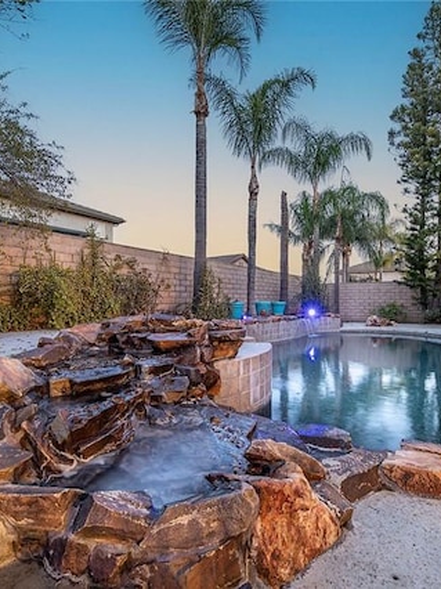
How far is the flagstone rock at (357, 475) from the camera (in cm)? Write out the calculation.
Opposite edges: (321, 461), (382, 460)
True span ≈ 33.2 cm
Span in pixels = √((382 − 321)² + (461 − 460)²) = 61 px
Focal length ≈ 340 px
Distance from the camera = focal length × true span / span in pixels = 340 × 33.2 / 61 = 185.0 cm
